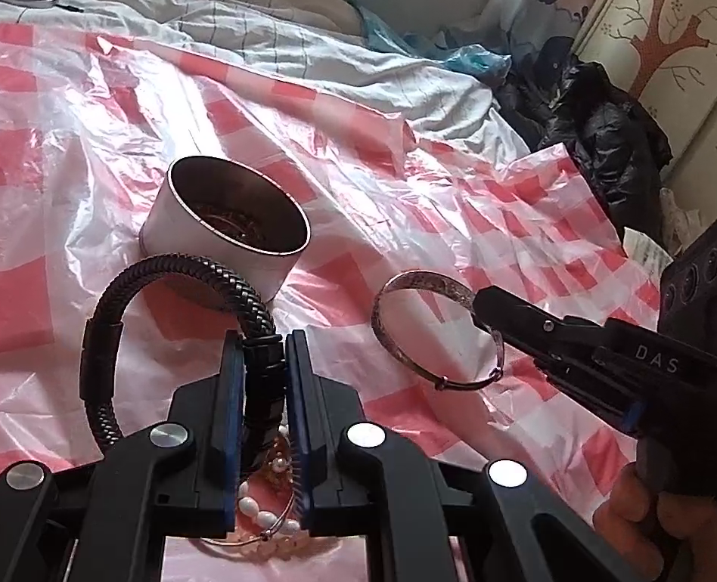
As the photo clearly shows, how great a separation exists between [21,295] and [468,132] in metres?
0.944

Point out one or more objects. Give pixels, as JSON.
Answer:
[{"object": "engraved metal bangle", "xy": [420, 317]}]

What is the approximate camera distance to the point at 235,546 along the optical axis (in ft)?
0.574

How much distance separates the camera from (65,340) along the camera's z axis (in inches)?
7.19

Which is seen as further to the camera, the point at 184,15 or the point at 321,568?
the point at 184,15

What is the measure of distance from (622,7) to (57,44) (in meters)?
1.995

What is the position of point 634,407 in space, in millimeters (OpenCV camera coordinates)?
(163, 71, 231)

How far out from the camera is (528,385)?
15.89 inches

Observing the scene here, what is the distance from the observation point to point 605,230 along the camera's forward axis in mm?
810

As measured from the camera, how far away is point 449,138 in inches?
35.56

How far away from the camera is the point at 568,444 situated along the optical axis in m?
0.360

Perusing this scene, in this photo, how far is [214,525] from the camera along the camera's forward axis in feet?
0.223

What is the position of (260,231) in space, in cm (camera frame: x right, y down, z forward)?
(-6.8, -4.1, 31.6)

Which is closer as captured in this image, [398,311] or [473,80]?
[398,311]

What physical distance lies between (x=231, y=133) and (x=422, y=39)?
1.142 metres

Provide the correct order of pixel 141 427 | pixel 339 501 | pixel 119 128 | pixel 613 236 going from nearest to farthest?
pixel 339 501
pixel 141 427
pixel 119 128
pixel 613 236

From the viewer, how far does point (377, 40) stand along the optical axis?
3.254ft

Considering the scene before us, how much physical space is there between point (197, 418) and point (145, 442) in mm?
13
